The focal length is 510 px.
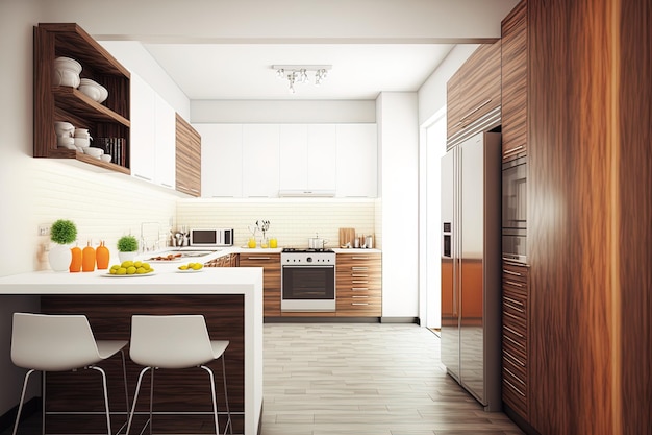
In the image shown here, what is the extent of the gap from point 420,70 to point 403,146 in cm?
109

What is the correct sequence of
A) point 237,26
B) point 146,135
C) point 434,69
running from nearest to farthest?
point 237,26, point 146,135, point 434,69

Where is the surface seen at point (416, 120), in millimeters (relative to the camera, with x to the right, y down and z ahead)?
(1143, -1229, 6484)

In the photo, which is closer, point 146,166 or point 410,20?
point 410,20

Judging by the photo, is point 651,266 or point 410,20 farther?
point 410,20

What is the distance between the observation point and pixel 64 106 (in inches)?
139

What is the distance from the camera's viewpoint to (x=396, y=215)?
21.2ft

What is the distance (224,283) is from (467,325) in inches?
75.0

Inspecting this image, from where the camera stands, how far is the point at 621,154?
7.02 ft

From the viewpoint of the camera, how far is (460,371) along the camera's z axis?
3.86 meters

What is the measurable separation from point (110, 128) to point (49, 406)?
2.04 meters

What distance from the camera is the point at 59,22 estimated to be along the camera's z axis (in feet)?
11.2

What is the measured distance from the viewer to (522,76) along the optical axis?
308cm

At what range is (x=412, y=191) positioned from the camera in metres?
6.46

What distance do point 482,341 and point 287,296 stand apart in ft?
11.0

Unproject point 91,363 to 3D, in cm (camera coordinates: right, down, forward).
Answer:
(-117, 73, 254)

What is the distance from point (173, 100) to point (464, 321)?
13.7 feet

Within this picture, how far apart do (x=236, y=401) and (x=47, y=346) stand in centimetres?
119

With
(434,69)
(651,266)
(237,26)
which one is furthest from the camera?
(434,69)

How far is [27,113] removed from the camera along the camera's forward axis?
3.17 m

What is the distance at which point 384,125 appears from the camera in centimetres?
645

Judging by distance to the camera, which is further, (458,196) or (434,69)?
(434,69)

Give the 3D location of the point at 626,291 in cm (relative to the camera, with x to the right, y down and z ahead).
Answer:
(124, 30, 211)
